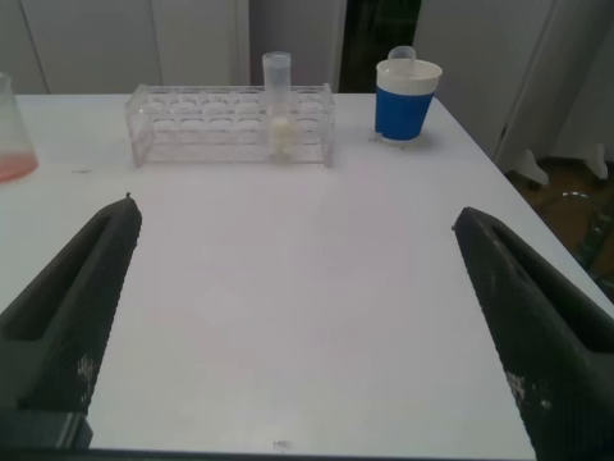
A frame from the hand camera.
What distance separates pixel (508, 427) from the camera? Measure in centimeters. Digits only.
26.6
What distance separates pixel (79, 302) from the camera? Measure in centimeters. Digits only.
8.4
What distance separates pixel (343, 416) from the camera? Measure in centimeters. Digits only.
26.2
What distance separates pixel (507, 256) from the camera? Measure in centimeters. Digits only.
10.0
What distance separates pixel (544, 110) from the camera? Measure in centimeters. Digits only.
173.0
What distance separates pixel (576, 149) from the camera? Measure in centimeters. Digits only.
194.1
